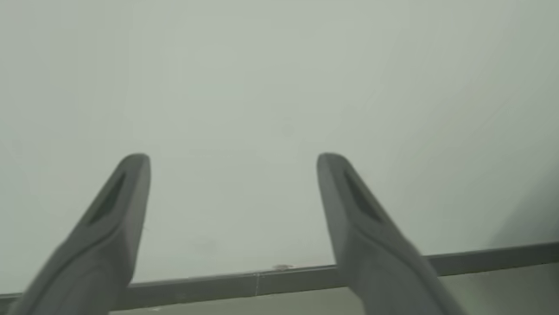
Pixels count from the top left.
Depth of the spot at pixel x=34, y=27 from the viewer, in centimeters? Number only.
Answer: 32.2
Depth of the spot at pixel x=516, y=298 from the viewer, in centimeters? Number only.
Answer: 61.9
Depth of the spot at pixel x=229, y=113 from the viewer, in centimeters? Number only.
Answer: 41.6
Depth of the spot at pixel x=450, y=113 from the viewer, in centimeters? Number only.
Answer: 47.0
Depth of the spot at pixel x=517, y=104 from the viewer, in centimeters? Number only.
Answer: 48.0
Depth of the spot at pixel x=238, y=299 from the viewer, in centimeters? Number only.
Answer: 57.6
